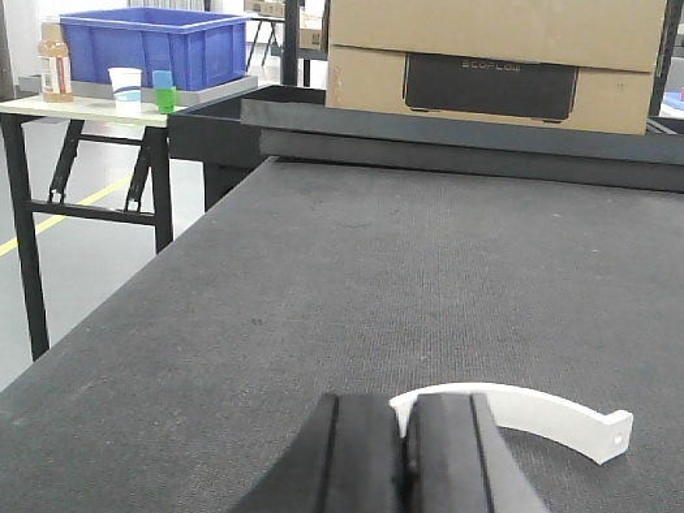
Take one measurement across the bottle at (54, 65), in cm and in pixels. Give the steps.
True size ≈ 17.2 cm
Opposite edges: (49, 20), (58, 101)
Size in pixels = √((58 − 49)² + (101 − 20)²) = 81 px
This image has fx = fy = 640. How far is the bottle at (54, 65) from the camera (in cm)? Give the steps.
Distance = focal length × true size ÷ size in pixels = 640 × 17.2 ÷ 81 = 135.9 cm
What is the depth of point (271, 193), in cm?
79.9
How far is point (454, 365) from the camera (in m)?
0.45
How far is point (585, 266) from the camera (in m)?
0.64
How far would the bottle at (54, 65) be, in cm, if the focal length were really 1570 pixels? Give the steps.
Distance = focal length × true size ÷ size in pixels = 1570 × 17.2 ÷ 81 = 333.4 cm
